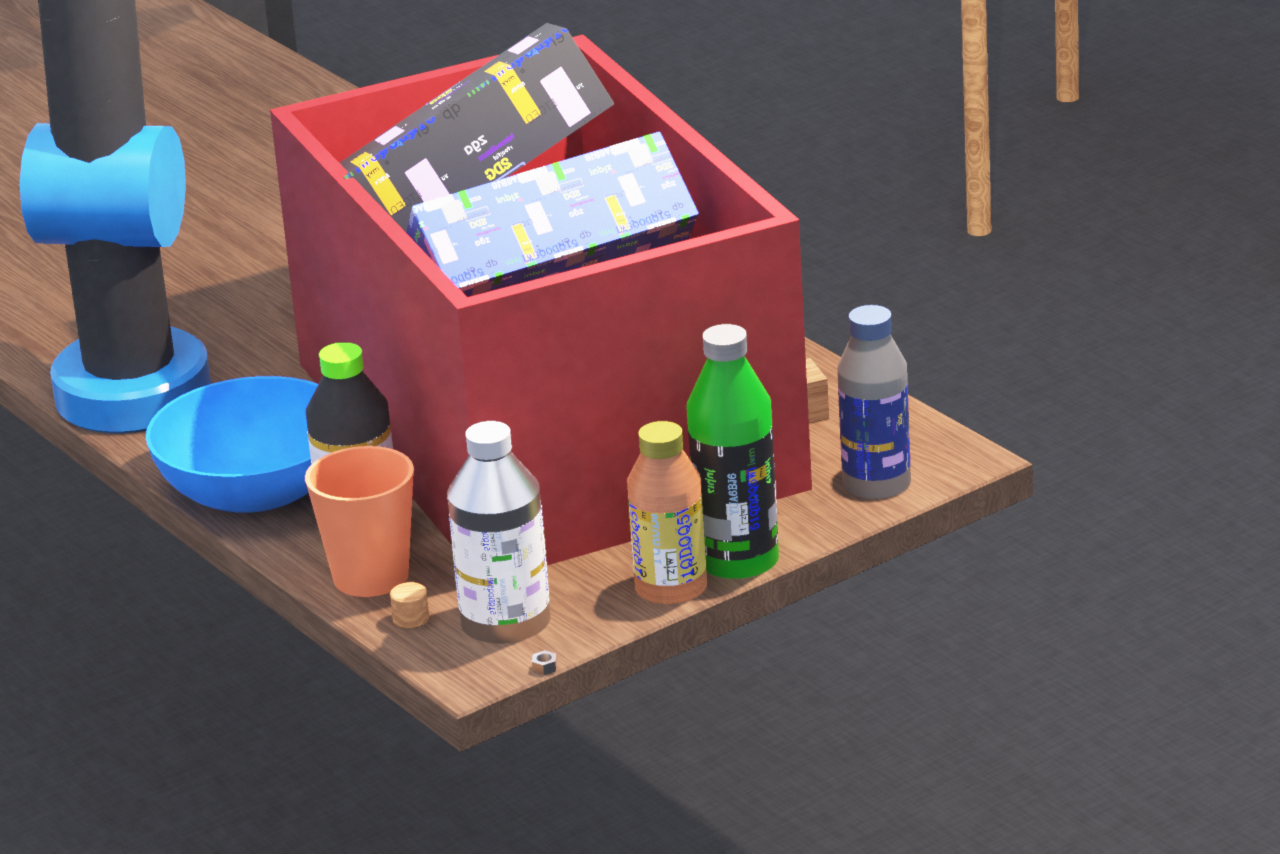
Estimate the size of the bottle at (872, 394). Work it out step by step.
Physical size ≈ 14.4 cm
Edge pixels: (869, 305), (877, 498)
Apparent size = √((877 − 869)² + (498 − 305)²) = 193 px
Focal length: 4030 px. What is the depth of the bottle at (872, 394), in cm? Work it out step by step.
Distance = focal length × physical size / apparent size = 4030 × 14.4 / 193 = 300.7 cm
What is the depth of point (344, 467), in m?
2.865
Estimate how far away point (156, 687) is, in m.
3.947
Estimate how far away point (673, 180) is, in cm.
290.5
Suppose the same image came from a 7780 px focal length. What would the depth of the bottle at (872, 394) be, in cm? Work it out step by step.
Distance = focal length × physical size / apparent size = 7780 × 14.4 / 193 = 580.5 cm
